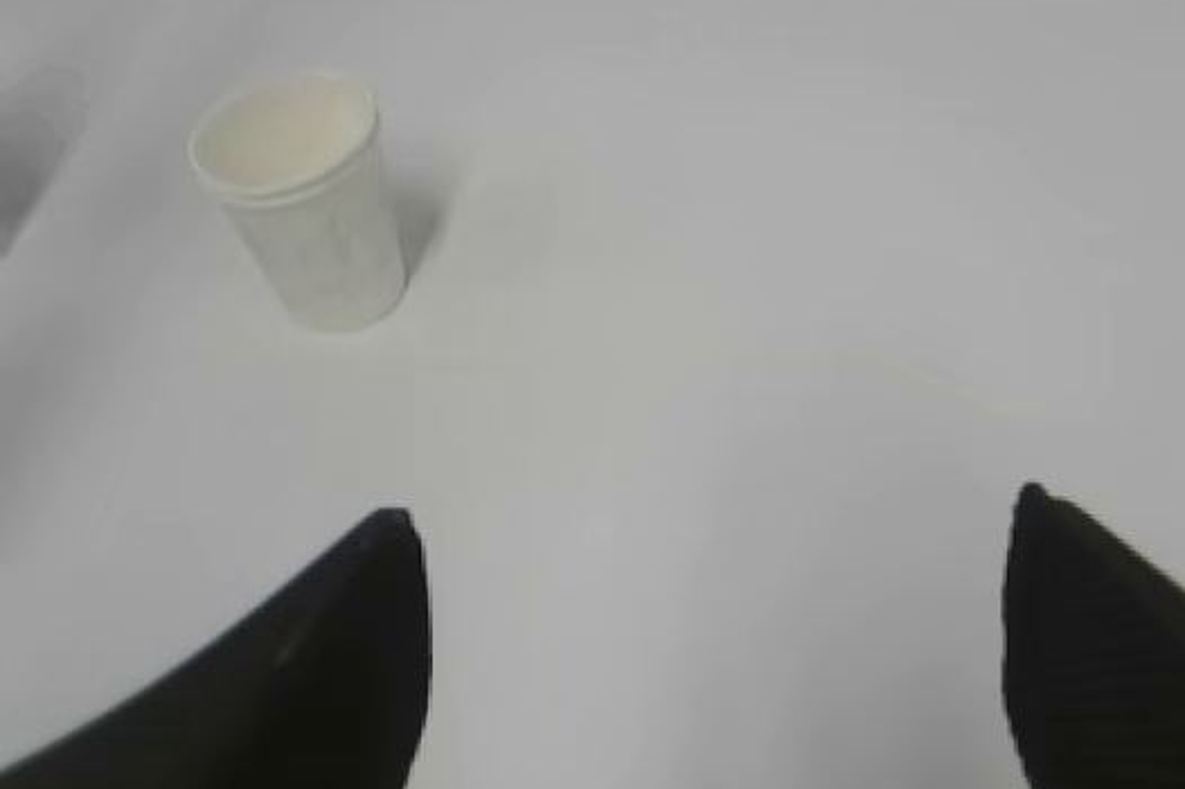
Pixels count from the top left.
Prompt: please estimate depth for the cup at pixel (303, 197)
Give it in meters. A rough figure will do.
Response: Maybe 0.43 meters.

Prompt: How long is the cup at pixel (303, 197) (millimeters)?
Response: Somewhere around 108 millimeters.

